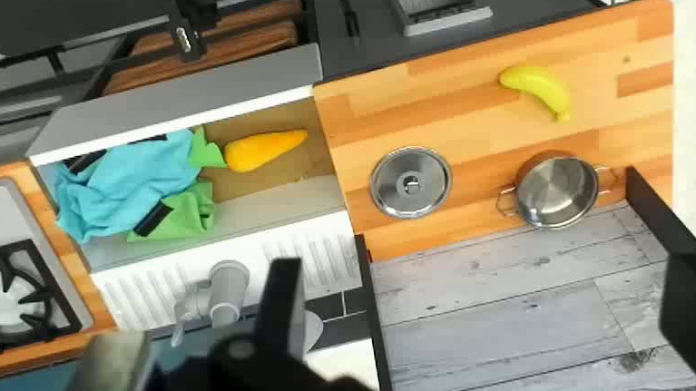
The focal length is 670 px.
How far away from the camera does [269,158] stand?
87.5cm

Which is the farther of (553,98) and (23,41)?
(553,98)

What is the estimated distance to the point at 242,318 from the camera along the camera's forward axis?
0.850 metres

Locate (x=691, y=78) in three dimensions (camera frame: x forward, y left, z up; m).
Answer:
(1.308, -0.685, 0.234)

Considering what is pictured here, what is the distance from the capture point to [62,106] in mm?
1002

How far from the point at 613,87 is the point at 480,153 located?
16.8 centimetres

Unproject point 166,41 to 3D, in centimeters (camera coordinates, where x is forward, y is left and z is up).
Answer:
(118.3, 31.6, 27.0)

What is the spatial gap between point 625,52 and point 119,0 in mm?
526

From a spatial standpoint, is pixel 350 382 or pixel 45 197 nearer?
pixel 350 382

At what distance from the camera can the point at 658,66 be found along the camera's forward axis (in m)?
0.742

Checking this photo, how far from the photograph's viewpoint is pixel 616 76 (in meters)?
0.747

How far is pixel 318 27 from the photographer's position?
3.179ft

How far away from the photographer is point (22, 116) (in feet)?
3.413

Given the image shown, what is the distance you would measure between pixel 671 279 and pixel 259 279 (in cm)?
74.9

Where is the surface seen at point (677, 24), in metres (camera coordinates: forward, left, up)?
(1.258, -0.632, 0.329)

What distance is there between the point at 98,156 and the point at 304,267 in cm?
29.6

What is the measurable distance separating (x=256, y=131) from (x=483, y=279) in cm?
34.5

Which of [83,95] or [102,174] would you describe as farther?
[83,95]

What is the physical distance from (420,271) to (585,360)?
0.804 feet

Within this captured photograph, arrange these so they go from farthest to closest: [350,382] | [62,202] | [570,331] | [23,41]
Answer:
[62,202] > [570,331] > [23,41] > [350,382]

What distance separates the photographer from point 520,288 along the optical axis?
776mm

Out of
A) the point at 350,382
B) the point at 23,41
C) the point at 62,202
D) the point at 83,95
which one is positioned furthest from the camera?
the point at 83,95

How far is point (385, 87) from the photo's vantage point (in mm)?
747
